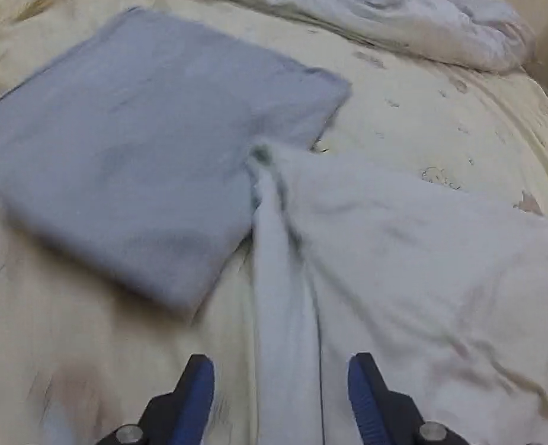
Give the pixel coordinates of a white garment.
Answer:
[458,295]

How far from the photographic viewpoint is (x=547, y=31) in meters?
0.782

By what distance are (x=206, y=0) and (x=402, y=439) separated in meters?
0.690

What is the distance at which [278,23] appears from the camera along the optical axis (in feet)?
1.761

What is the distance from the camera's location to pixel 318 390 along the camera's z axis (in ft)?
0.680

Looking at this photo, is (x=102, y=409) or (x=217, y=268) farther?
(x=217, y=268)

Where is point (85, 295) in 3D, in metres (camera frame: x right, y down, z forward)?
(-0.121, 0.044, 0.208)

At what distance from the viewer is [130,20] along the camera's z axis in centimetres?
43.0

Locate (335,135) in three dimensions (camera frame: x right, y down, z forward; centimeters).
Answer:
(6.6, -9.5, 38.7)

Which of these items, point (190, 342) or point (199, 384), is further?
point (190, 342)

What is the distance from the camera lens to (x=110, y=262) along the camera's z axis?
0.223 m

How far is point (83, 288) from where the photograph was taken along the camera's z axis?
8.31 inches

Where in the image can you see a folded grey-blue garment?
[138, 147]

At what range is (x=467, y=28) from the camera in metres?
0.564

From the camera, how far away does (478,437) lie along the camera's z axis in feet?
0.656

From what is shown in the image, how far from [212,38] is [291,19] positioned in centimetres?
19.6

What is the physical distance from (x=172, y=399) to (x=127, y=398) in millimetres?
117

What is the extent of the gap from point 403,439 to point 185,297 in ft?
0.578

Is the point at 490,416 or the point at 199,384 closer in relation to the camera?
the point at 199,384
